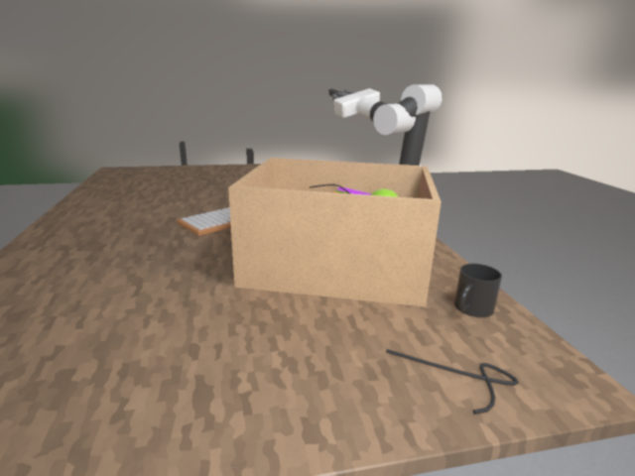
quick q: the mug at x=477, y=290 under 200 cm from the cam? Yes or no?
Yes
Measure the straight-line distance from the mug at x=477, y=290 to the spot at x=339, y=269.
The distance separating the mug at x=477, y=290 and the spot at x=339, y=269 is roughly 26.4 cm.
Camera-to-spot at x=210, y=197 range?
Along the camera's viewing axis, the spot at x=210, y=197 is 147.1 cm out.
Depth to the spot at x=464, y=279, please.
The z-distance from the camera to the spot at x=464, y=279 is 78.4 cm.
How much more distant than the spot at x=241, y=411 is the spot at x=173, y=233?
Subtracting the depth of the spot at x=241, y=411 from that of the spot at x=173, y=233 gives 58.8 cm.
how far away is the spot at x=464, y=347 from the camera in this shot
The depth of the spot at x=464, y=347 is 70.3 cm.
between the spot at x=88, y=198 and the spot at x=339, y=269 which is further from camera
Of the spot at x=88, y=198 and the spot at x=339, y=269, the one farther from the camera is the spot at x=88, y=198.
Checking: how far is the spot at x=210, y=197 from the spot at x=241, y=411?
The vector from the spot at x=210, y=197 to the spot at x=241, y=411 has a length of 102.4 cm.
